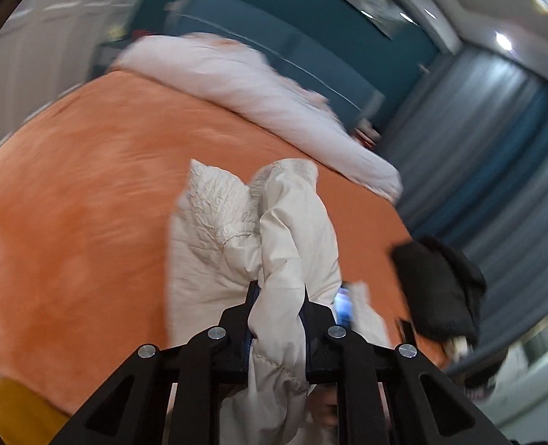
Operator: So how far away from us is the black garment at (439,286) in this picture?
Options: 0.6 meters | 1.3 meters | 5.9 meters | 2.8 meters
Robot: 0.6 meters
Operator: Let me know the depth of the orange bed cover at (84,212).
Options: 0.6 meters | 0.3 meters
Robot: 0.3 meters
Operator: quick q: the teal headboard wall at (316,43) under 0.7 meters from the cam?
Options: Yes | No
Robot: No
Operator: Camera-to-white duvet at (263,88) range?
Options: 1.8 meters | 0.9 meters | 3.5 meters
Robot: 0.9 meters
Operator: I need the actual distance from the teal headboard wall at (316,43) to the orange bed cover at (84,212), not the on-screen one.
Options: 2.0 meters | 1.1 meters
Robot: 2.0 meters
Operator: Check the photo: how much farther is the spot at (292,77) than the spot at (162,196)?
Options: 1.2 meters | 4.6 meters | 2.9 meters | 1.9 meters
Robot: 1.2 meters
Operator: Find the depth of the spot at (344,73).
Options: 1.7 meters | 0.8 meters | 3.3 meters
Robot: 1.7 meters
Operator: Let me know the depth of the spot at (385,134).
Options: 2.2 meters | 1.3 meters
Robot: 2.2 meters
